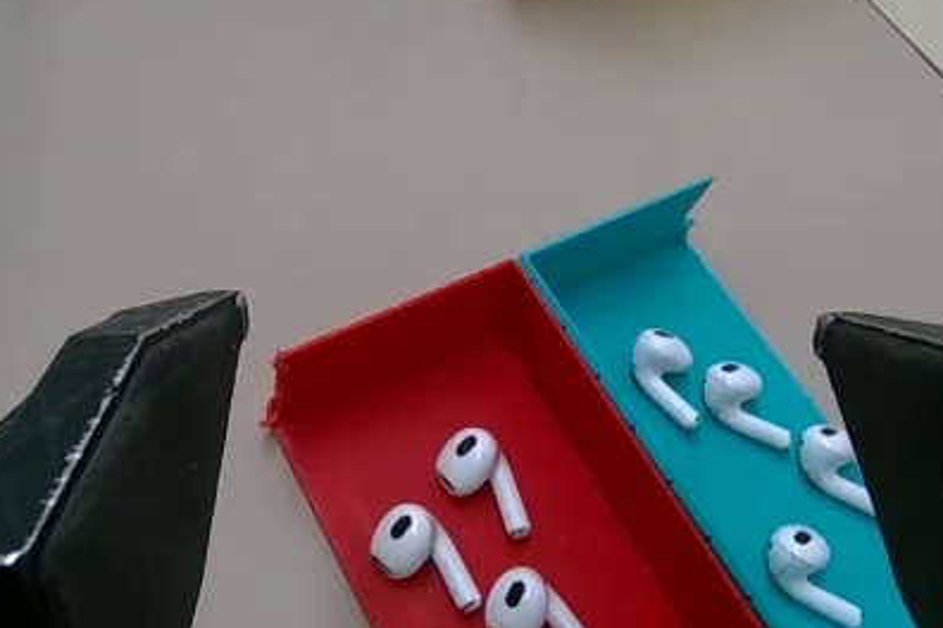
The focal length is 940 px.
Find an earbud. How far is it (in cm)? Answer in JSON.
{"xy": [798, 553], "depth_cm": 24.3}
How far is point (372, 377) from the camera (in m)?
0.255
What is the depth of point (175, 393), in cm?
7.9
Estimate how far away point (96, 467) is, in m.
0.064
